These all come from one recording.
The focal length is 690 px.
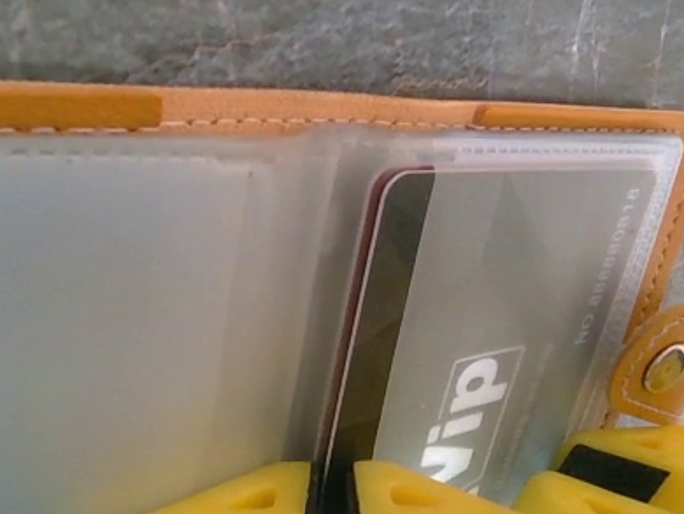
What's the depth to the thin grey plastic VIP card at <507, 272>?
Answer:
around 95 millimeters
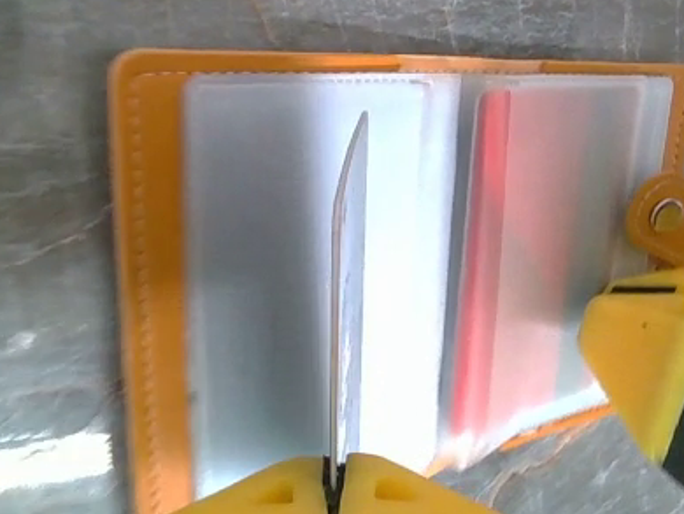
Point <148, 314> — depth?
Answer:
around 129 millimeters
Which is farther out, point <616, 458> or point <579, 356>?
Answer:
point <616, 458>
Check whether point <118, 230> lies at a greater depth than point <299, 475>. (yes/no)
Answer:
yes
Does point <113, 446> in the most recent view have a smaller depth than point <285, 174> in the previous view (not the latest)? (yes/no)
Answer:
no
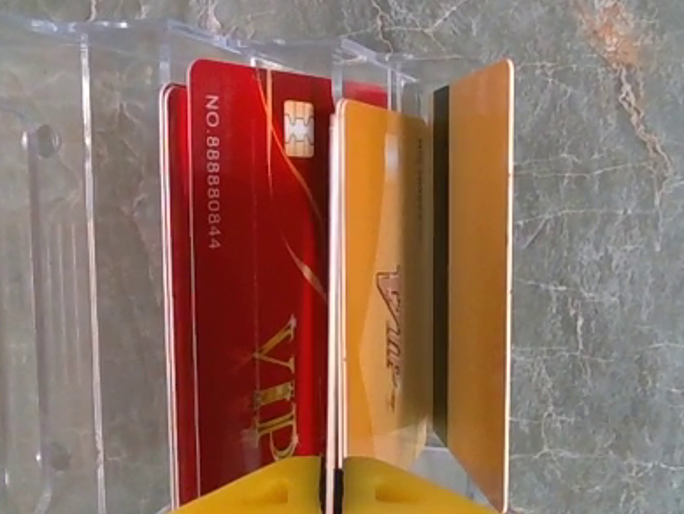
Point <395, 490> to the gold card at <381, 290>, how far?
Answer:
around 59 millimeters
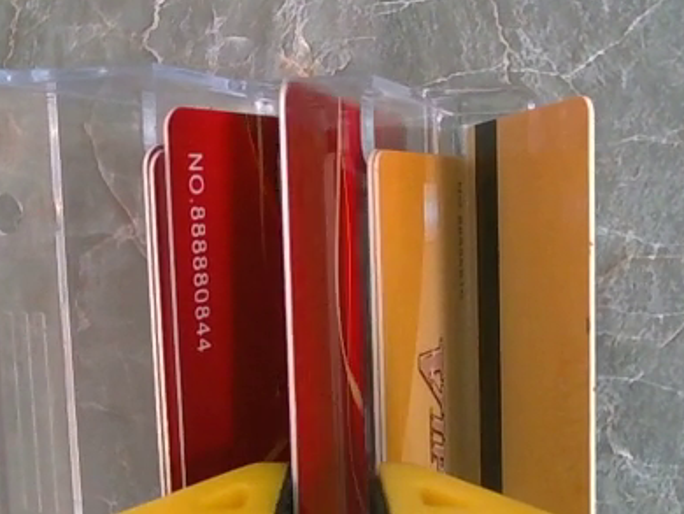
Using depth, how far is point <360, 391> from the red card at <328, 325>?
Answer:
around 12 millimeters
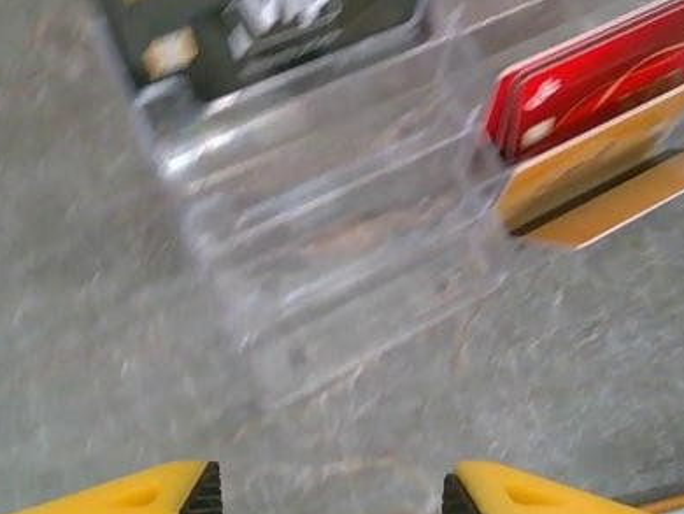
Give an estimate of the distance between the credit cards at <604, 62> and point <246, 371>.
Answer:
around 159 millimeters
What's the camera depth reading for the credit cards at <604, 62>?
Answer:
around 221 millimeters
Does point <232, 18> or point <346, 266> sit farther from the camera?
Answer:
point <346, 266>
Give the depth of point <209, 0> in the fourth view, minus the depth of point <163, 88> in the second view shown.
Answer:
42 millimeters
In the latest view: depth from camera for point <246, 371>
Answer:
around 247 millimeters
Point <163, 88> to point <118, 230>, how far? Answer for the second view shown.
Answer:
around 27 millimeters
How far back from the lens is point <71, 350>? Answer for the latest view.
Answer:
around 240 millimeters
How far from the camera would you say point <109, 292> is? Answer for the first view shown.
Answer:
around 67 millimeters
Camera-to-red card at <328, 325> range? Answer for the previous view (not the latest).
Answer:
around 90 millimeters
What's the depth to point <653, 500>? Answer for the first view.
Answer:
around 118 millimeters
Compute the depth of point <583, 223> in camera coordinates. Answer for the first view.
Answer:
around 101 millimeters
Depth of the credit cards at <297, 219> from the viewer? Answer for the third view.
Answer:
around 129 millimeters
